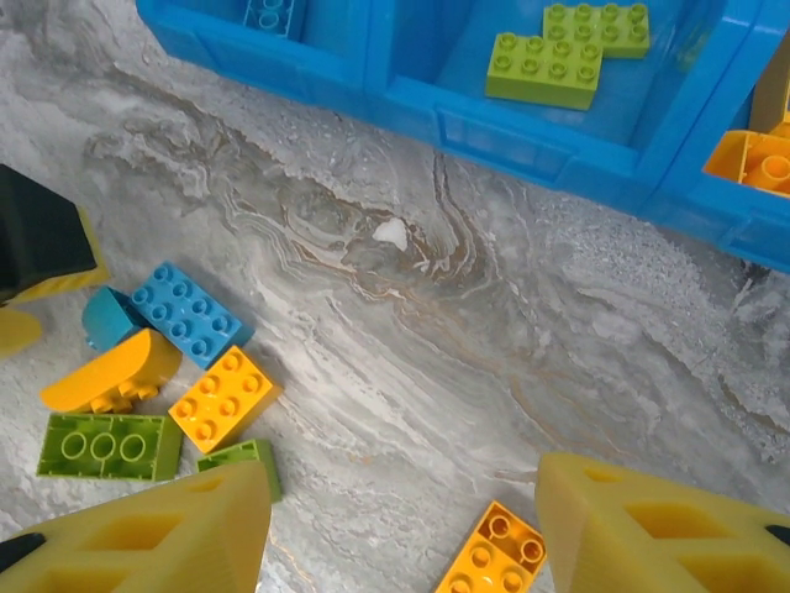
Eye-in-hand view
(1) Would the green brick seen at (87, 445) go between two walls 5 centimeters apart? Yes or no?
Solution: Yes.
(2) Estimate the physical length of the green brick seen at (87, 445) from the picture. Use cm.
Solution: 6.7
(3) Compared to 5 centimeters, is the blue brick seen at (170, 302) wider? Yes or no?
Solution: No.
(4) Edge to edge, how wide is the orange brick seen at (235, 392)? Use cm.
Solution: 3.4
